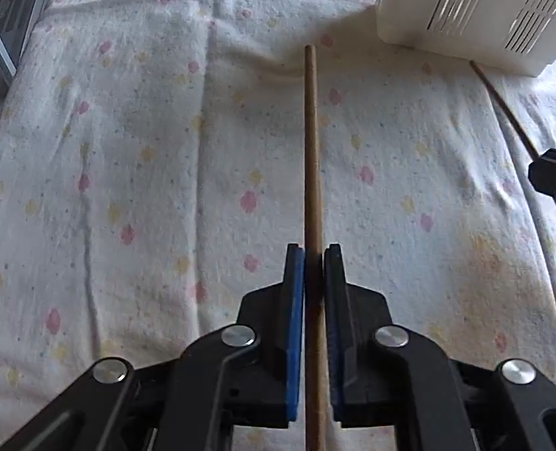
### Could you tell me how far apart the white flowered cloth located at column 195, row 95 and the surface at column 353, row 195 really are?
[A] 4.0 inches
[B] 2.2 inches
[A] 4.0 inches

### Could you tell me how far apart the surface at column 114, row 26 and the surface at column 350, row 303 really are?
[A] 19.6 inches
[B] 9.3 inches
[B] 9.3 inches

### Could you tell me how far apart the surface at column 408, row 362 and the surface at column 125, row 127 really are?
[A] 2.2 inches
[B] 4.0 inches
[C] 7.2 inches
[D] 13.0 inches
[C] 7.2 inches

### Could you tell me how far apart the surface at column 256, row 408 and the surface at column 268, row 148 really are?
[A] 11.8 inches
[B] 2.9 inches
[C] 5.8 inches
[C] 5.8 inches

### The surface at column 408, row 362 or the surface at column 125, row 127: which one is farther away from the camera?
[A] the surface at column 408, row 362
[B] the surface at column 125, row 127
[B] the surface at column 125, row 127

